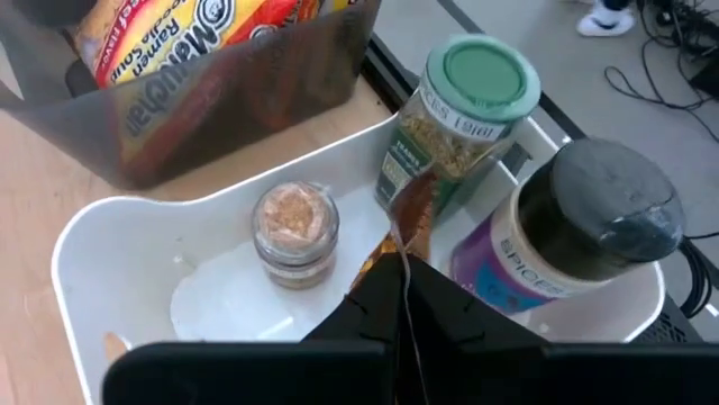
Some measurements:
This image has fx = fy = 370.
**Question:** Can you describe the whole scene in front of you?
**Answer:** A white plastic bin holding several jars sits on a light wooden surface, with my black gripper reaching over it. Behind it is a dark translucent bin with a colourful ramen packet inside. Beyond the surface there is a grey floor with some black cables on it.

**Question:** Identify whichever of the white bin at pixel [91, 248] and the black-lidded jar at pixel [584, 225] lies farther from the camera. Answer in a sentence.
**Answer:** Of the white bin at pixel [91, 248] and the black-lidded jar at pixel [584, 225], the one farther from the camera is the white bin.

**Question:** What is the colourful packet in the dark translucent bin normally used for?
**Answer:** Making ramen noodle soup

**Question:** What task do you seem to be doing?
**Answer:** Handling items in a bin of spices

